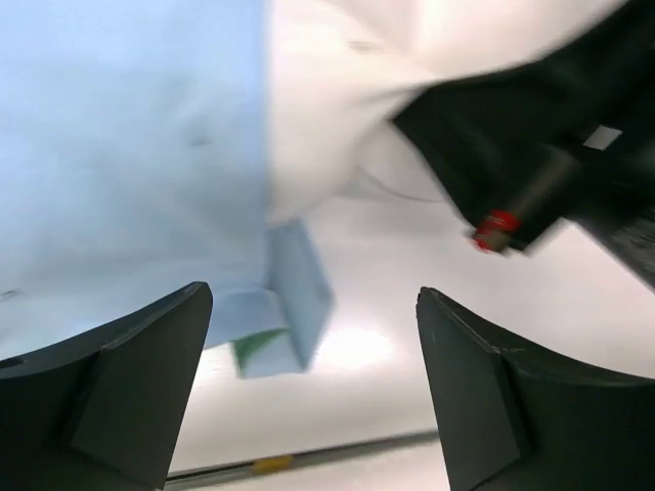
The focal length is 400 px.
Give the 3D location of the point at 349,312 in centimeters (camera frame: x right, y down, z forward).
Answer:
(2.1, 5.9, 37.9)

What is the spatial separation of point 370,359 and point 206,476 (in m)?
0.18

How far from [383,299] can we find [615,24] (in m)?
0.29

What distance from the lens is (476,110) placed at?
17.0cm

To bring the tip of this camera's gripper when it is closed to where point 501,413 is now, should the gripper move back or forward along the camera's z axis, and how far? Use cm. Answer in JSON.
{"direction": "back", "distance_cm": 7.2}

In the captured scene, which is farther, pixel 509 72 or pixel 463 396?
pixel 509 72

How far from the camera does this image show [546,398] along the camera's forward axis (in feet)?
0.20

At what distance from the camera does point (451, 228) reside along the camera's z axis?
404mm

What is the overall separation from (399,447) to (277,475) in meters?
0.13

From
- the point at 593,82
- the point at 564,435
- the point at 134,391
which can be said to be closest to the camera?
the point at 564,435

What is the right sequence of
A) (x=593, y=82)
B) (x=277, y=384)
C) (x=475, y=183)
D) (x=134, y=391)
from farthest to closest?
1. (x=277, y=384)
2. (x=475, y=183)
3. (x=593, y=82)
4. (x=134, y=391)

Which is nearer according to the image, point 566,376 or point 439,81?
point 566,376

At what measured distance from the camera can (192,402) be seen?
344mm

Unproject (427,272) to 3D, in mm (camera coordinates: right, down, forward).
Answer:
(99, 23, 401)

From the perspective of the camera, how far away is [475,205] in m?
0.17

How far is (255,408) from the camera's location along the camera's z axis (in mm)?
361

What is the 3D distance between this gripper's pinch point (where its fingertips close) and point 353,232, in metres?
0.23

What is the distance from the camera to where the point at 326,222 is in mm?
364

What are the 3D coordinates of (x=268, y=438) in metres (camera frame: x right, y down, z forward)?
(-0.054, 0.174, 0.367)

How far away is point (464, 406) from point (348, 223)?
0.28m

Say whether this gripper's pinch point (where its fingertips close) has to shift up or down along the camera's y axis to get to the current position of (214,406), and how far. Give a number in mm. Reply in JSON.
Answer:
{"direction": "down", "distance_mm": 121}

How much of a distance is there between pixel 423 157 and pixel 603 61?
3.17 inches

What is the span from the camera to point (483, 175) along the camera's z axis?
0.567 ft

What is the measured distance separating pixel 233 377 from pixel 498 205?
0.910 feet

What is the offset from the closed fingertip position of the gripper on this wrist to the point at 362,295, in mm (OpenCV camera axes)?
(39, 27, 232)

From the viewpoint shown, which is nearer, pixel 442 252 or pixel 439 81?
pixel 439 81

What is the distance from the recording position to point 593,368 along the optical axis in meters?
0.08
